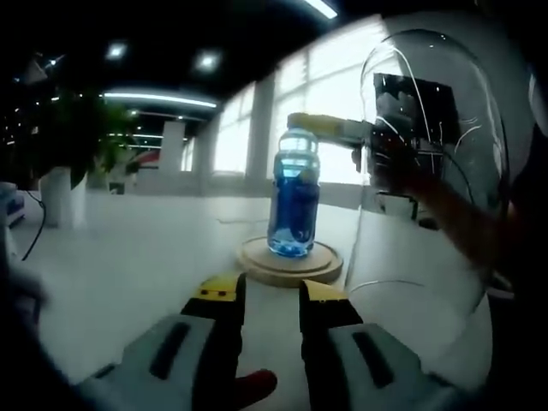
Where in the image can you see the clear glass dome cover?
(432,171)

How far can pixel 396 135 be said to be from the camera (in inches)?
8.46

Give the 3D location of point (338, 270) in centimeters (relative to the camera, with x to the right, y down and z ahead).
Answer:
(8.5, 10.2, 23.3)

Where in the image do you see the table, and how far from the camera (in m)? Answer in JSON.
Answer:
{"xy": [128, 257], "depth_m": 0.197}

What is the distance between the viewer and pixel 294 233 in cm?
25.2

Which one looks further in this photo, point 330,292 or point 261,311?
point 261,311

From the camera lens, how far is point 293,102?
2087 millimetres

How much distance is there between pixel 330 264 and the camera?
243 millimetres

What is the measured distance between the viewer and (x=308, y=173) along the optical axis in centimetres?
23.7

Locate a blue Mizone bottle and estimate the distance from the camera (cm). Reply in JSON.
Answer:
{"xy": [294, 200], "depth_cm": 24.4}

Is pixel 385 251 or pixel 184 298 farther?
pixel 385 251

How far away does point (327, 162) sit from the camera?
1.696 metres

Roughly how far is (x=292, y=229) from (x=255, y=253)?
68 millimetres

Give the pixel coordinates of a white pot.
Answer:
[62,184]

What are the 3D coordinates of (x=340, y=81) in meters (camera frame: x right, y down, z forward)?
(0.630, -1.194, 1.503)

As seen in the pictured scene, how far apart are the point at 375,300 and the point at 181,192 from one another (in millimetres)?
1134

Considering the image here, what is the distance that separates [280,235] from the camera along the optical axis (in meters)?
0.258

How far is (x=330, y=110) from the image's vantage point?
162.6 centimetres

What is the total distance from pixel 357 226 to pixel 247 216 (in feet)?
1.273

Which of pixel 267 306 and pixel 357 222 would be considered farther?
pixel 357 222

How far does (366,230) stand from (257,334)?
19.28 inches
